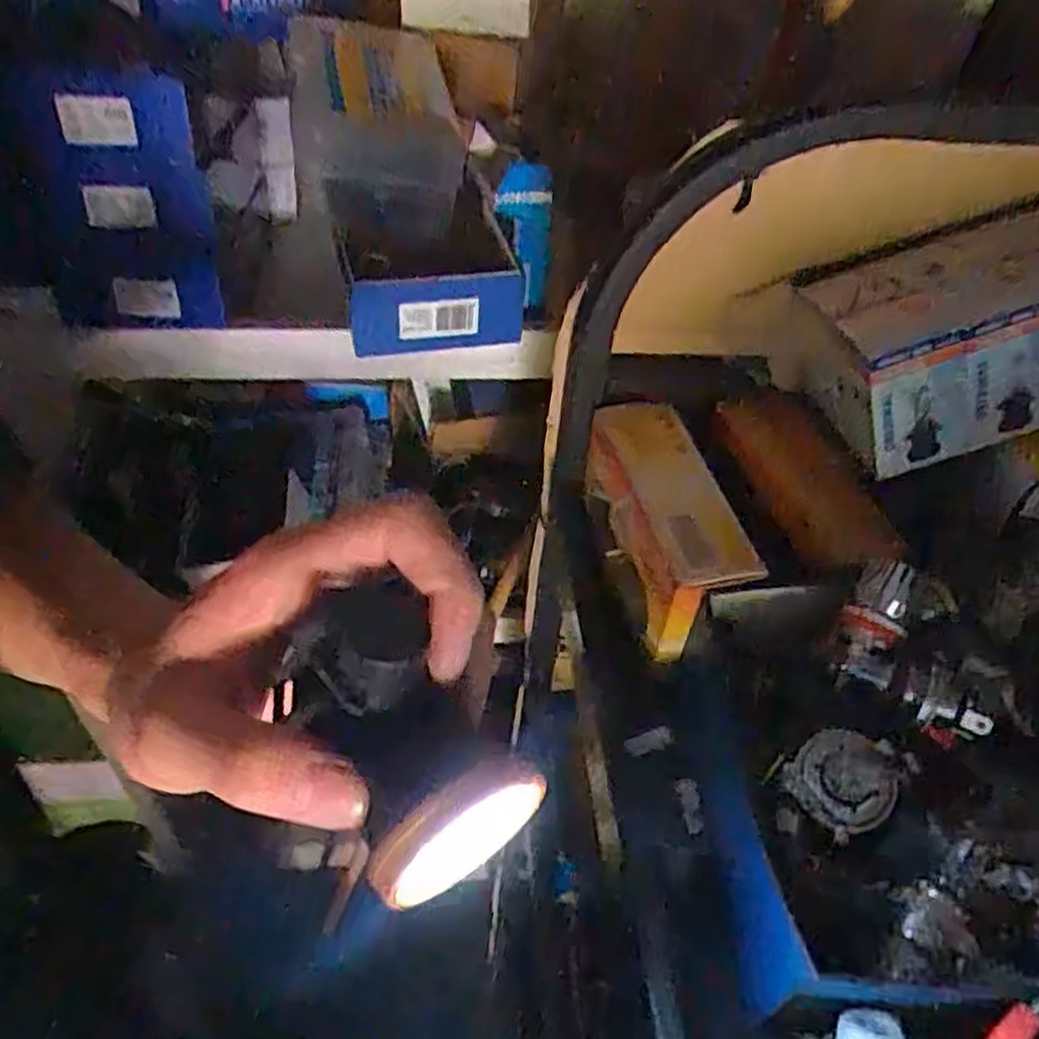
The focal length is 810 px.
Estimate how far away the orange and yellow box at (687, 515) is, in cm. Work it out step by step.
Edges: (596, 413), (684, 649)
Actual span ≈ 14.0 cm
Apparent span = √((684 − 596)² + (649 − 413)²) = 252 px
Distance = focal length × actual span ÷ apparent span = 810 × 14.0 ÷ 252 = 45.0 cm
